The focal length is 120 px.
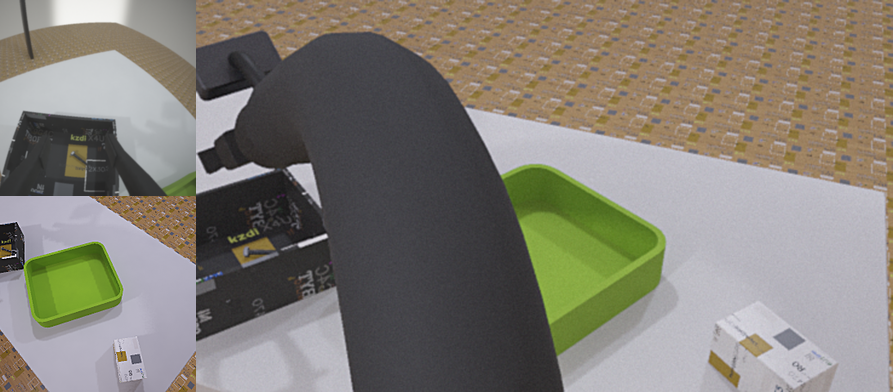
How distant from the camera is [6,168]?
111 mm

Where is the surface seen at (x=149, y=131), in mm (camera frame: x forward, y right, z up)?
(270, 130, -81)

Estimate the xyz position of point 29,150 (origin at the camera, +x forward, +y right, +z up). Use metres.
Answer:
(0.189, -0.130, -0.105)

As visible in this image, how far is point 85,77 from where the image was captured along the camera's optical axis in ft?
1.20

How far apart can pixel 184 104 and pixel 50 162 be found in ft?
7.17

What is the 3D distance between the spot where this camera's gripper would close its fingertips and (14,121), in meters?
0.22

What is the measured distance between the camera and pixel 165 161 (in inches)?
8.70

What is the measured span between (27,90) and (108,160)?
275 mm

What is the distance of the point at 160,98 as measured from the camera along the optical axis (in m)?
0.36

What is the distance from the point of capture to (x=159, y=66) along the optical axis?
2377 millimetres

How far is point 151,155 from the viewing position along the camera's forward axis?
230mm

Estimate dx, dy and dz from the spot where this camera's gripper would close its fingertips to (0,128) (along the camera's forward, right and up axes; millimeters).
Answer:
(104, -206, -36)

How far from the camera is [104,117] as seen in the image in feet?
0.92

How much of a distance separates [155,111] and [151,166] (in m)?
0.16

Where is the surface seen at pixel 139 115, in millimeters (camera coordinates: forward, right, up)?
(299, 110, -46)

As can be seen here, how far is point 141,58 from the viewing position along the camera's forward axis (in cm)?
245.2

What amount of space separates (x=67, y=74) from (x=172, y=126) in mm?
356

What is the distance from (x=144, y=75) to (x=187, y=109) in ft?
5.92

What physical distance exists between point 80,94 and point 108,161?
0.620 feet

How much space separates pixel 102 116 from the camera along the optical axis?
0.917 ft
